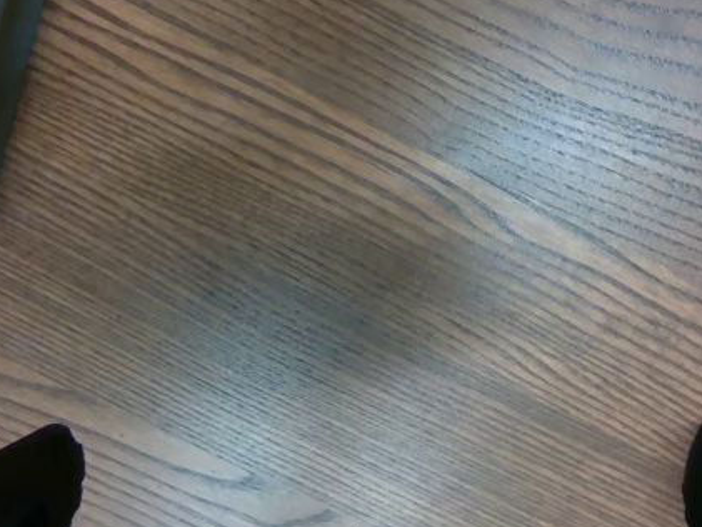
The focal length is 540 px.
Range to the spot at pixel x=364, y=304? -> roughly 0.224 meters
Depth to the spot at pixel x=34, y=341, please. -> roughly 0.238 meters
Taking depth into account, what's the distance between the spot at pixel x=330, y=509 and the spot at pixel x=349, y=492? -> roughly 0.012 meters
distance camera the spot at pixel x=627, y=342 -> roughly 0.220 meters
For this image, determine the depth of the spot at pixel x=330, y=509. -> roughly 0.247 meters
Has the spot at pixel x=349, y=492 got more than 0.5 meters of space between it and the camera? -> no
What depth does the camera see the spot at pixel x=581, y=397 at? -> roughly 0.227 meters
